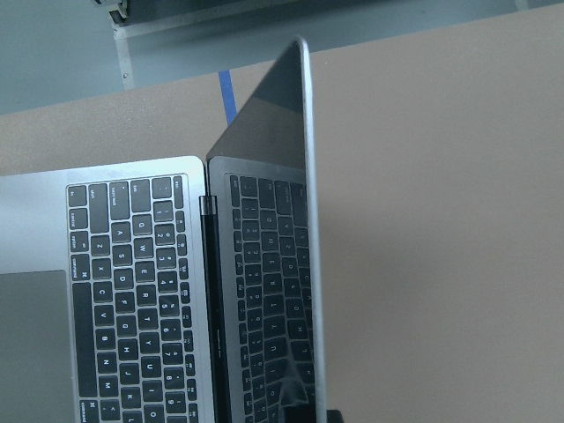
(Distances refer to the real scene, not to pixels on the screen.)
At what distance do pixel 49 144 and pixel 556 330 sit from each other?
46.5 centimetres

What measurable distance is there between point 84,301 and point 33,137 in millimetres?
160

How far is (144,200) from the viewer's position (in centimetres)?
29.5

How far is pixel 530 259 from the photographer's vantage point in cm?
34.9

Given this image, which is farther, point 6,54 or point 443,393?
point 6,54

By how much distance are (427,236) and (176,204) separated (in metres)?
0.21

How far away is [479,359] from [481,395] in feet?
0.10

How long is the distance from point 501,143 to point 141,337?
1.096 feet

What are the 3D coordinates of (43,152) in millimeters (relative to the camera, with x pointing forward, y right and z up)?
(357, -209, 53)

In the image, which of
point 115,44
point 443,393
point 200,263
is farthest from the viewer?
point 115,44

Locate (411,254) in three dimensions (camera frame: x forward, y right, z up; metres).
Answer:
(0.353, 0.111, -0.035)

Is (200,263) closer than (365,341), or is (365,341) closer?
(200,263)

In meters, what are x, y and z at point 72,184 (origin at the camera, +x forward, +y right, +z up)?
(0.296, -0.152, 0.021)

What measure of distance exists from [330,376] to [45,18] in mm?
1366

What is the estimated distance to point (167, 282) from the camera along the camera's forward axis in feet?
0.97

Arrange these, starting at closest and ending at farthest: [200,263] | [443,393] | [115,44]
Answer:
[200,263] → [443,393] → [115,44]

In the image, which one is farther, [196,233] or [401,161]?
[401,161]

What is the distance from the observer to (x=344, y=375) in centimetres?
35.0

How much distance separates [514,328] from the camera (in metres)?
0.35

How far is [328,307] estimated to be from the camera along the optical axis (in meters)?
0.35

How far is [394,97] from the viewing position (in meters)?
0.36

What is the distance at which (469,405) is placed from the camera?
0.35 meters

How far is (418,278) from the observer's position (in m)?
0.35
